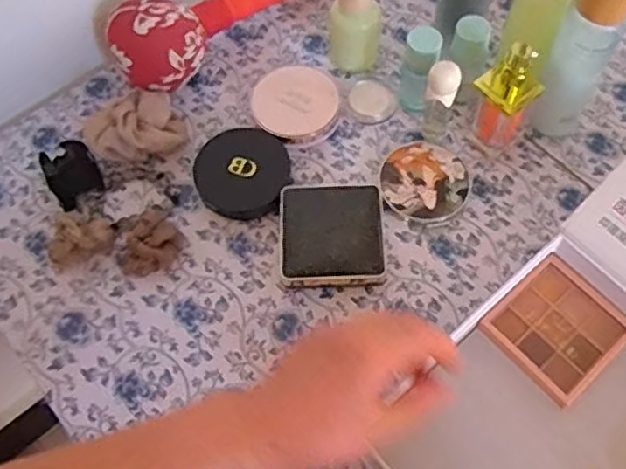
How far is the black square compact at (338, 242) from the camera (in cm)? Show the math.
Opposite edges: (279, 235), (383, 235)
True size: about 7.5 cm
Size in pixels = 383 - 279 = 104 px
Focal length: about 650 px
Depth = focal length * true size / size in pixels = 650 * 7.5 / 104 = 46.9 cm
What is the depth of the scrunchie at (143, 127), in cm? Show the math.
Opposite edges: (83, 127), (189, 127)
True size: about 8.2 cm
Size in pixels = 189 - 83 = 106 px
Depth = focal length * true size / size in pixels = 650 * 8.2 / 106 = 50.3 cm
